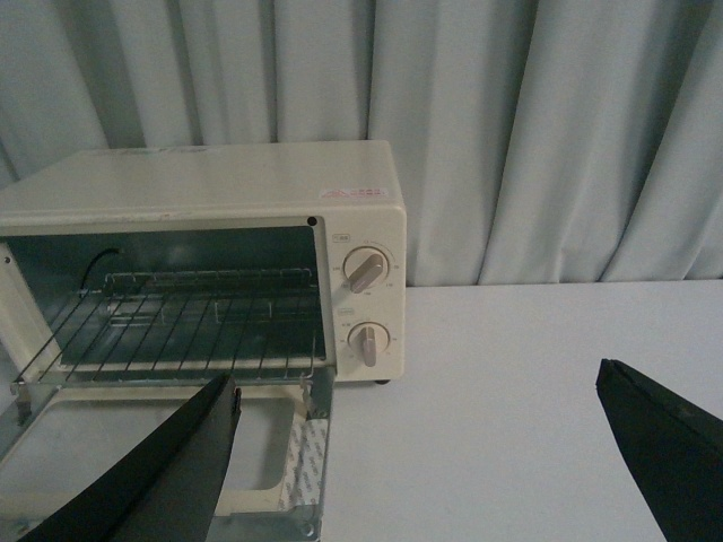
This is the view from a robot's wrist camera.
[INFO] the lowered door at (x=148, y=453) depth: 7 centimeters
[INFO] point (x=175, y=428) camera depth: 8 centimeters
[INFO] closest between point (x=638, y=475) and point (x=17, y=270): Point (x=638, y=475)
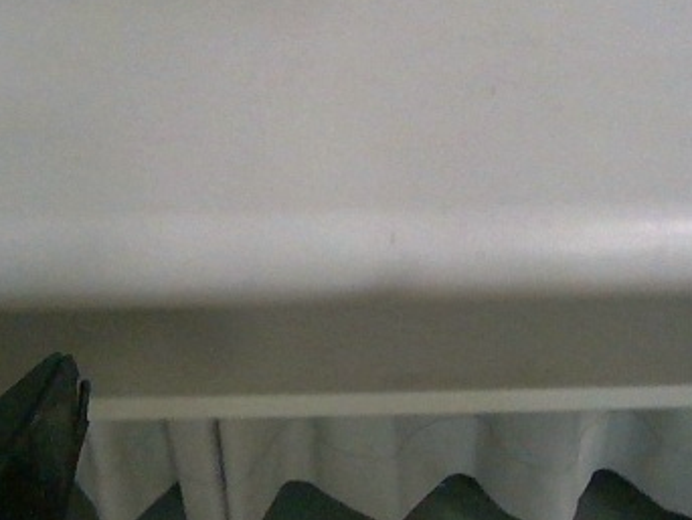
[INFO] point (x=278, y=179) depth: 26 centimeters
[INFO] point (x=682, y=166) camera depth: 26 centimeters
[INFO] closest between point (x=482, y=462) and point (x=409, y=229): Point (x=409, y=229)
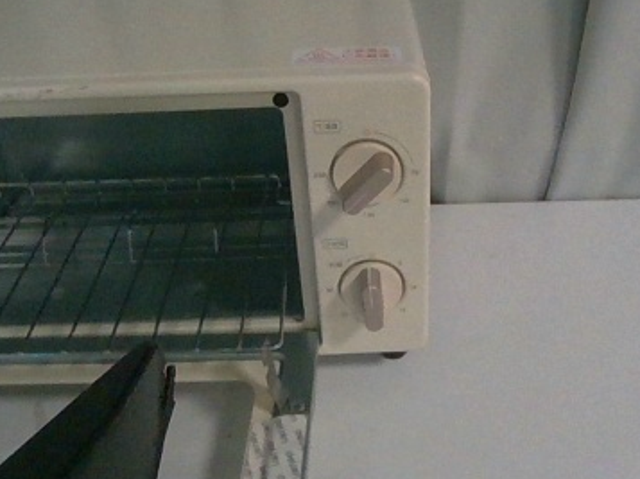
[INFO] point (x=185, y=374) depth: 45 centimeters
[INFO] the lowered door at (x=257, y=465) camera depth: 41 centimeters
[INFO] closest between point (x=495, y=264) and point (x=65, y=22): Point (x=65, y=22)
